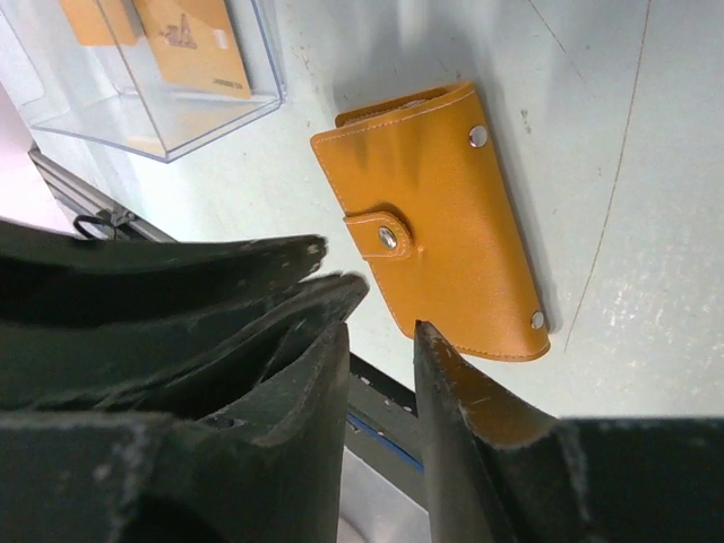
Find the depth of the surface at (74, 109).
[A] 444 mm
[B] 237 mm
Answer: [A]
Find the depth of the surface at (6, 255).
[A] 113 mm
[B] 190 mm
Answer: [A]
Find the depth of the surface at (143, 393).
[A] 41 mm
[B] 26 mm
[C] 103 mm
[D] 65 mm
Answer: [C]
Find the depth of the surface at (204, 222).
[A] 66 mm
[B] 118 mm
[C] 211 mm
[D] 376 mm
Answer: [D]
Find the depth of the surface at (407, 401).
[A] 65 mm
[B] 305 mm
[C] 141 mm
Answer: [B]
